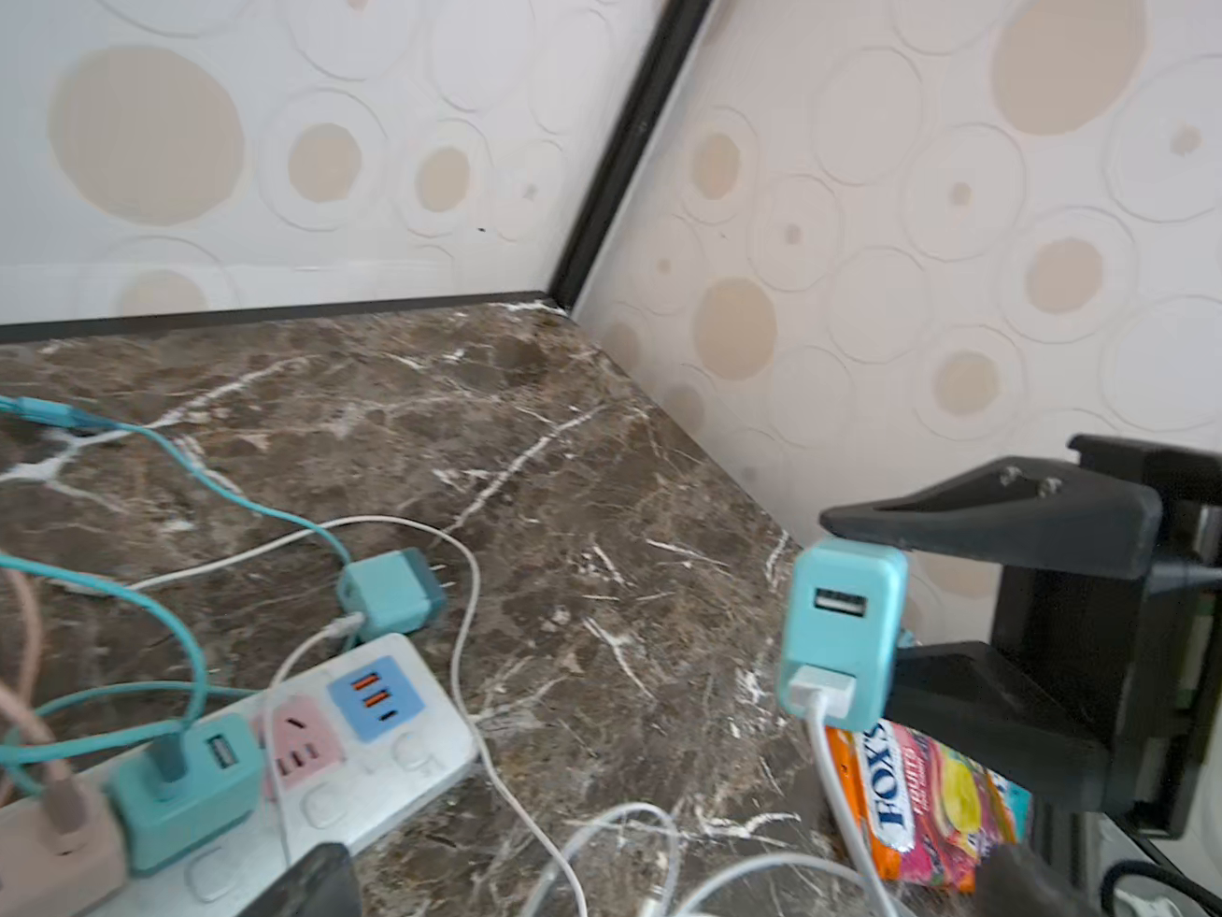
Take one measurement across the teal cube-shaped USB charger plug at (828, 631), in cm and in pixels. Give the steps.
Physical size ≈ 2.6 cm
Edges: (785, 624), (896, 642)
Size in pixels = √((896 − 785)² + (642 − 624)²) = 112 px
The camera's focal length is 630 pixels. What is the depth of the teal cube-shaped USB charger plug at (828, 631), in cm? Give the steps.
Depth = focal length × physical size / size in pixels = 630 × 2.6 / 112 = 14.6 cm
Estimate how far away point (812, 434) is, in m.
0.702
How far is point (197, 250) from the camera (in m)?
0.457
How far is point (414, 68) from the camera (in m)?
0.484
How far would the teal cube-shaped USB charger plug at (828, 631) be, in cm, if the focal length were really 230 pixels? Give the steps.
Depth = focal length × physical size / size in pixels = 230 × 2.6 / 112 = 5.3 cm
